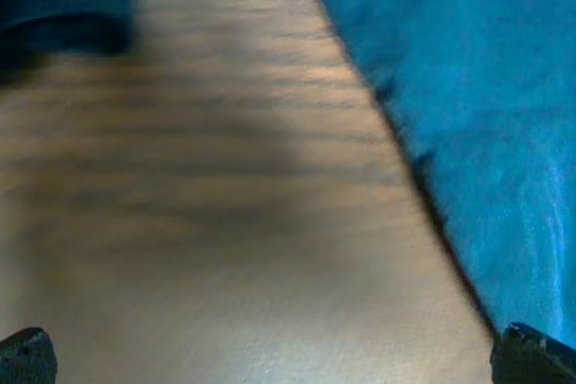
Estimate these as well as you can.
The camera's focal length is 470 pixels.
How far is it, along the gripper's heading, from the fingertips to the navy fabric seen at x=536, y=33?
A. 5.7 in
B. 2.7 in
A. 5.7 in
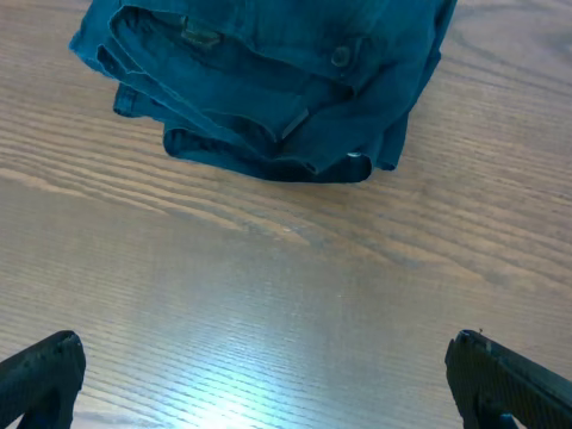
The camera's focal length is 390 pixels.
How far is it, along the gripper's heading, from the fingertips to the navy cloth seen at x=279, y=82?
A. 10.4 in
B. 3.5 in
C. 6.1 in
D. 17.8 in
A. 10.4 in
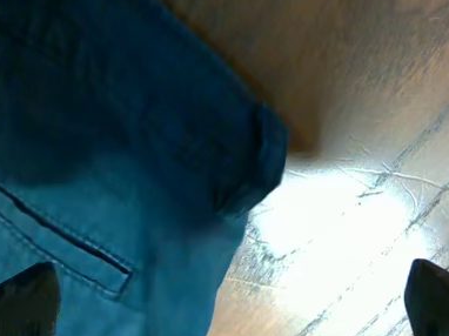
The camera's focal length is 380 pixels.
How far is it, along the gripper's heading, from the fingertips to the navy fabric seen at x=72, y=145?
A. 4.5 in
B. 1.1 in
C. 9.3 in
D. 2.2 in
D. 2.2 in
